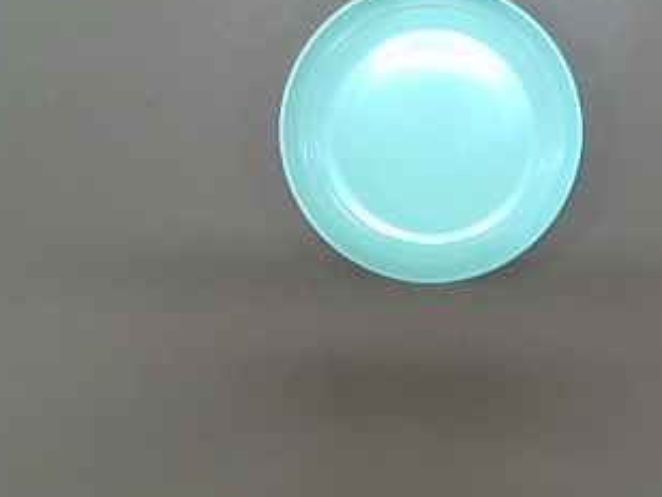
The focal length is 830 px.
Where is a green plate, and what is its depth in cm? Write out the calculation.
Position in the image: (433, 133)
Edge pixels: (277, 131), (583, 131)
Size in pixels = 583 - 277 = 306 px
True size ≈ 20.1 cm
Depth = focal length × true size / size in pixels = 830 × 20.1 / 306 = 54.5 cm
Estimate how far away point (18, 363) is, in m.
0.601
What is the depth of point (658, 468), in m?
0.599
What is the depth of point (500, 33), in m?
0.547
